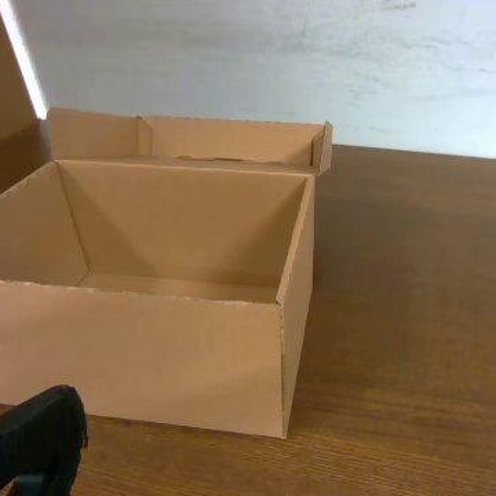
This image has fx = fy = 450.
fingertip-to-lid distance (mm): 352
